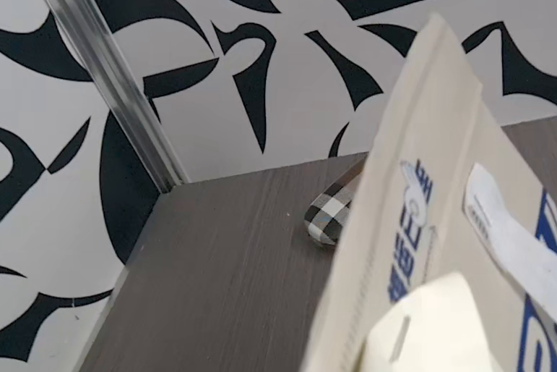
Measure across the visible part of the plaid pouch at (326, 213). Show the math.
True size ≈ 8.5 cm
Edge pixels: (314, 240), (349, 169)
Size in the image = sqrt((349 - 314)^2 + (240 - 169)^2) = 79 px
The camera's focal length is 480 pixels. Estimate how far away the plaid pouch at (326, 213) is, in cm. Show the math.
Distance = focal length * true size / size in the image = 480 * 8.5 / 79 = 51.6 cm
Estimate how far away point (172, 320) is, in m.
0.499
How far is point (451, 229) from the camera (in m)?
0.143
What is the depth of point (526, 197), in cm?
18.4
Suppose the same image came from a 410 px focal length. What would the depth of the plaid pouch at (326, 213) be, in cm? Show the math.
Distance = focal length * true size / size in the image = 410 * 8.5 / 79 = 44.1 cm
